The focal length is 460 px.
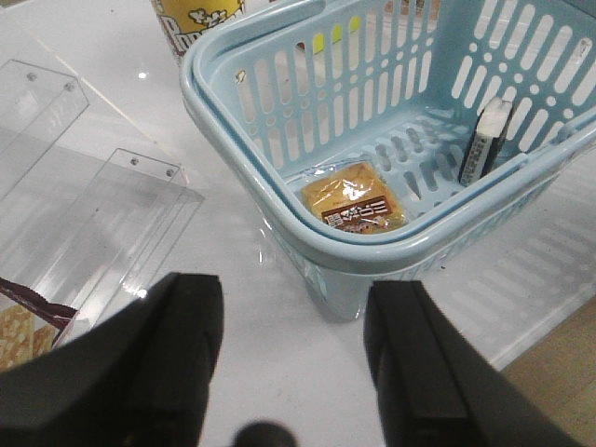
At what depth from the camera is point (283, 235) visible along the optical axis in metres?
0.256

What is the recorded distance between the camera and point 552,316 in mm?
400

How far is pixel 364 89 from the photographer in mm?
466

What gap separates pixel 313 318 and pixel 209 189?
0.183m

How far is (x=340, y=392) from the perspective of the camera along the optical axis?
1.224 feet

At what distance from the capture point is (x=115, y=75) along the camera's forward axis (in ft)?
2.003

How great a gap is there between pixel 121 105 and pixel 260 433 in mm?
420

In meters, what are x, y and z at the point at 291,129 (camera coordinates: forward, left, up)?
(0.444, 0.007, 0.071)

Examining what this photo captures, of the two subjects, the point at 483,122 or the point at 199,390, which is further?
the point at 483,122

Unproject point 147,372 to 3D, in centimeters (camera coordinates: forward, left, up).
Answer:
(8.2, 2.7, -3.0)

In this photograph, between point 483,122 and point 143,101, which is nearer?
point 483,122

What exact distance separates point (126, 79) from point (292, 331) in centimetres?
40.8

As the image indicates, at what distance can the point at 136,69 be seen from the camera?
0.616 metres

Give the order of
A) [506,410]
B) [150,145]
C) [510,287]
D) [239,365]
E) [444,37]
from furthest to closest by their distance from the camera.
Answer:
[150,145], [444,37], [510,287], [239,365], [506,410]

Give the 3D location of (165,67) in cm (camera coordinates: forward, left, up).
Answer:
(61.5, 17.9, 18.1)

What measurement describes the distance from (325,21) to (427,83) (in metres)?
0.181

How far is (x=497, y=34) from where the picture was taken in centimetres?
43.3

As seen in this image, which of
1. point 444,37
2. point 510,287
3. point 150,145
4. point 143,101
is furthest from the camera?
point 143,101

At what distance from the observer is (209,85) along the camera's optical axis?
0.338 m

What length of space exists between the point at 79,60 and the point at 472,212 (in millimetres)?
588

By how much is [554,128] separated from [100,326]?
443mm

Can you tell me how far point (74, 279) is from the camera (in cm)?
44.2

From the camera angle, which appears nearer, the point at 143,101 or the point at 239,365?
the point at 239,365
